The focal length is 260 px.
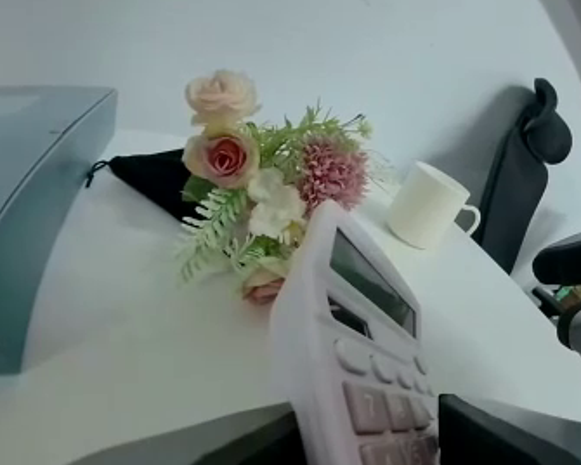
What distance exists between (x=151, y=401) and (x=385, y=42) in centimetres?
54.8

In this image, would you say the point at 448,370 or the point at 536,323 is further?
the point at 536,323

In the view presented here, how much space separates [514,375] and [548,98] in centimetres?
62.6

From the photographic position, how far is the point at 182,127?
406 millimetres

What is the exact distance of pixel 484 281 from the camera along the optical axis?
29.0 cm

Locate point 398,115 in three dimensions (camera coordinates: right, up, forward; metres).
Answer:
(0.204, 0.248, 0.489)

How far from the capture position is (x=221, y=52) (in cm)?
36.6

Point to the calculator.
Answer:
(377, 436)

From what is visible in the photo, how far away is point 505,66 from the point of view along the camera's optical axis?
44.0 cm

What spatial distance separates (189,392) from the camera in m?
0.12

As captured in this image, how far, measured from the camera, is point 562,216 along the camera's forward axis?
0.76m

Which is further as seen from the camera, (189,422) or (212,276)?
(212,276)

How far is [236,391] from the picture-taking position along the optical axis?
0.12m

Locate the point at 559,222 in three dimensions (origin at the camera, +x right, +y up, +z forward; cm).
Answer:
(118.8, 9.1, 77.9)

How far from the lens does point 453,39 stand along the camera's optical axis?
39.9cm

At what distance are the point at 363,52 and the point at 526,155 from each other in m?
0.49

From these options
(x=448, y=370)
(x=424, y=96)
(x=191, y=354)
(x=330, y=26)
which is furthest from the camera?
(x=424, y=96)

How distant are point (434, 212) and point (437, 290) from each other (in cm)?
9.8
